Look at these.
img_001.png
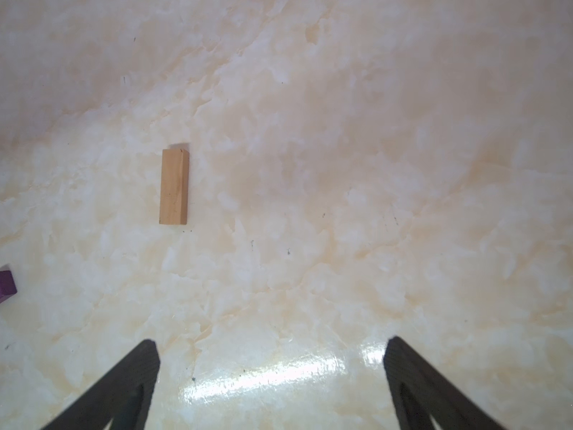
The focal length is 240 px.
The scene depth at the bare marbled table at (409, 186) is 240 millimeters.
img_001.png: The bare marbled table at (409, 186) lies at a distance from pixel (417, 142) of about 41 millimeters.
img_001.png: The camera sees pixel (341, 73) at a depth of 253 millimeters.
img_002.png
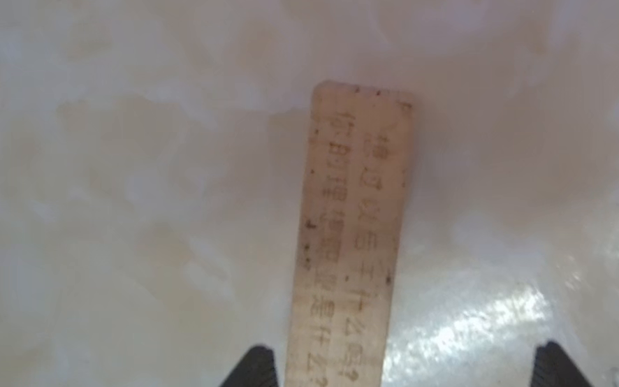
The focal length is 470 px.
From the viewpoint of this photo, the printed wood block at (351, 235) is 118 millimeters away.
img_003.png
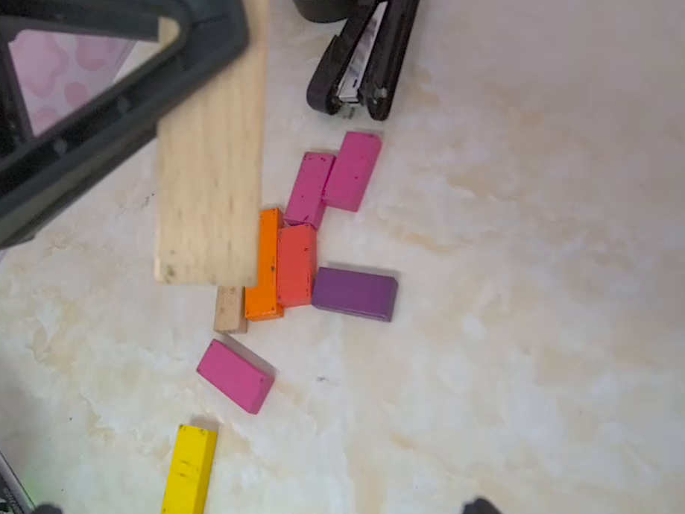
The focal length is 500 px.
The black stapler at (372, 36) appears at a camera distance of 441 millimeters.
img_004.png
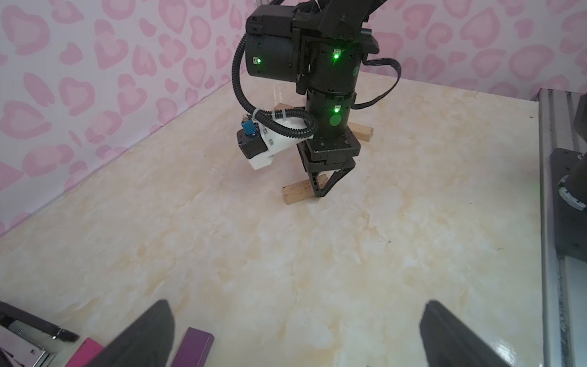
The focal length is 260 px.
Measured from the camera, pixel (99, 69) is 508 millimeters away.
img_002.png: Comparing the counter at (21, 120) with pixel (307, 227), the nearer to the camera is pixel (307, 227).
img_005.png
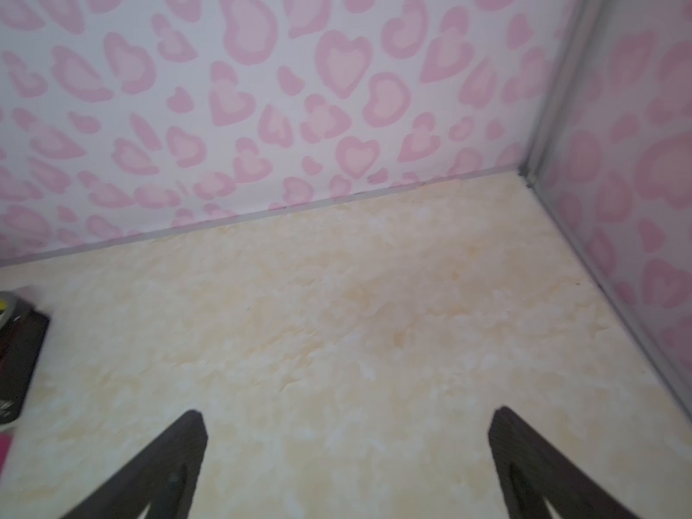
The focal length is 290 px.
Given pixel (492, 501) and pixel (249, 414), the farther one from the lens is pixel (249, 414).
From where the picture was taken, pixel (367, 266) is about 421 millimeters away.
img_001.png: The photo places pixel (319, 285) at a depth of 239 millimeters.
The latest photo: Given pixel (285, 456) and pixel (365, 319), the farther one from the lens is pixel (365, 319).
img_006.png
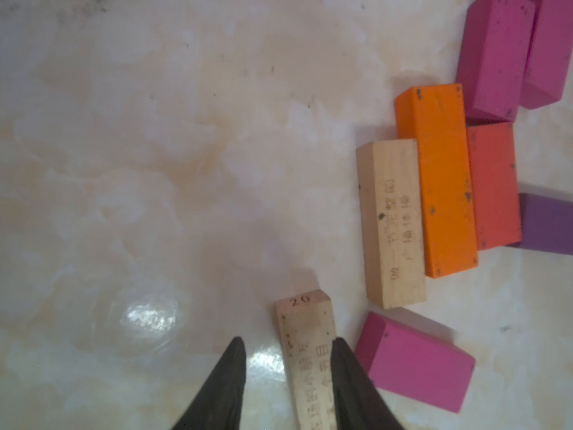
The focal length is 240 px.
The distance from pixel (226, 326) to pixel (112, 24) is 133 millimeters.
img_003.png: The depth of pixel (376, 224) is 407 millimeters.
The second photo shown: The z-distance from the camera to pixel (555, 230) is 119 millimeters.
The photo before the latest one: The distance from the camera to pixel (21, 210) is 505 millimeters.
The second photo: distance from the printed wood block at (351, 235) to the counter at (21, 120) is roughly 96 millimeters
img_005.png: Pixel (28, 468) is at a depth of 328 millimeters.
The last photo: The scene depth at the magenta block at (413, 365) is 118 millimeters.
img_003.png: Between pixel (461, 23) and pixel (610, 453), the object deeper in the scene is pixel (461, 23).
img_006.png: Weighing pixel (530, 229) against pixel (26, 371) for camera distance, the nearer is pixel (26, 371).
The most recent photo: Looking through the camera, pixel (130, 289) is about 106 millimeters away.
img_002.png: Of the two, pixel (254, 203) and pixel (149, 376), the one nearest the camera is pixel (254, 203).
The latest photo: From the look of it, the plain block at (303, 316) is 106 millimeters from the camera.
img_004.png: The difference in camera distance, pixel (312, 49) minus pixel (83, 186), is -231 millimeters.
